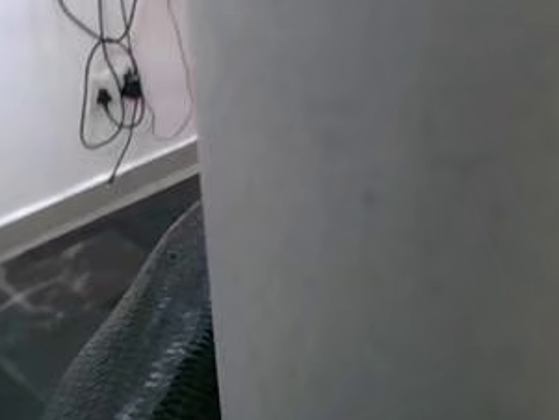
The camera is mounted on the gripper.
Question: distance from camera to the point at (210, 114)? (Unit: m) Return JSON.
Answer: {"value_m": 0.059}

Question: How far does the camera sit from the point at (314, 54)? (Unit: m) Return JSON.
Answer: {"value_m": 0.049}

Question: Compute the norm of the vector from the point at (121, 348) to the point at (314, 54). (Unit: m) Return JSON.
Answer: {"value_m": 0.032}

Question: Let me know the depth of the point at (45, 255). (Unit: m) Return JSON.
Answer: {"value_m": 0.428}

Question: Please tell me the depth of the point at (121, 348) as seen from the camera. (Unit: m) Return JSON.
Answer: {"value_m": 0.067}

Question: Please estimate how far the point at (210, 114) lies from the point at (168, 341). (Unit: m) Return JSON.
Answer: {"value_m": 0.020}

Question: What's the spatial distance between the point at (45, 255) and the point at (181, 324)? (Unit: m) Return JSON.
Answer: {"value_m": 0.380}

